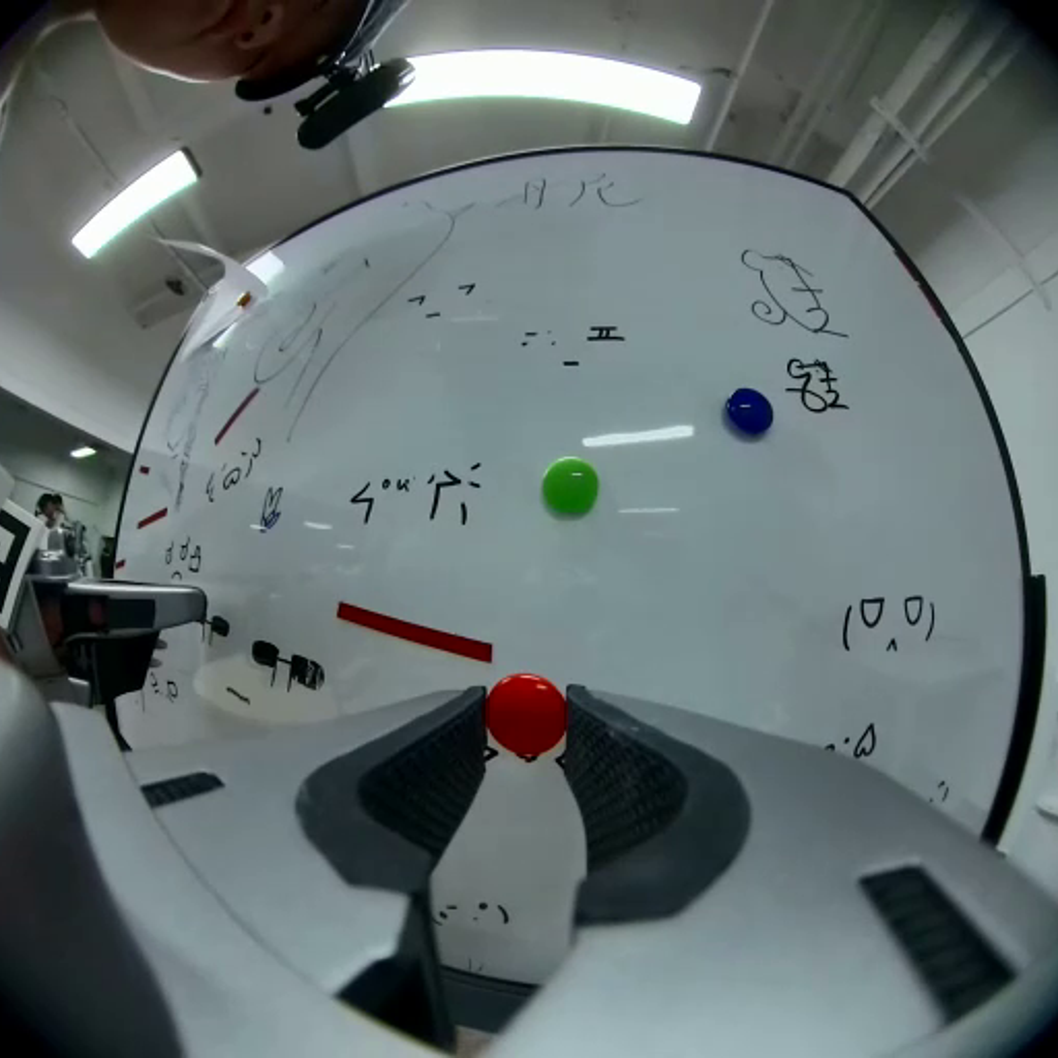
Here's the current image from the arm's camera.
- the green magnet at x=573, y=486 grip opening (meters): 0.029
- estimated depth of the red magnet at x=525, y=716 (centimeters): 10.4
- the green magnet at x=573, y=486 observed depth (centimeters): 15.9
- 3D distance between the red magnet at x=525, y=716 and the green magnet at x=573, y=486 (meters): 0.108
